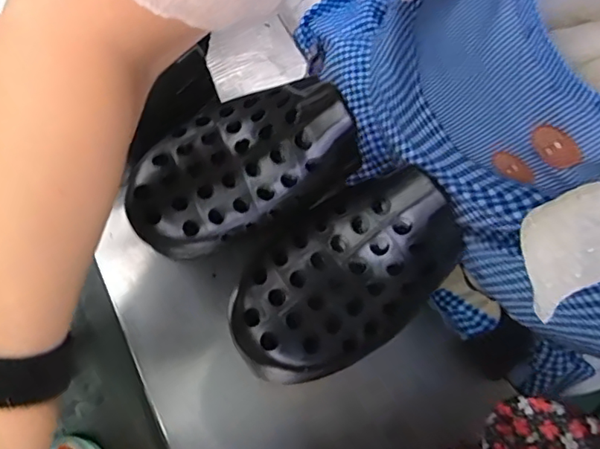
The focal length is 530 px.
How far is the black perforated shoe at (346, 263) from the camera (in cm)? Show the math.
Opposite edges: (236, 347), (451, 209)
Actual size parallel to the image plane ~ 13.0 cm
Size in the image = sqrt((451 - 236)**2 + (347 - 209)**2) = 255 px
Distance = focal length * actual size / size in the image = 530 * 13.0 / 255 = 27.0 cm
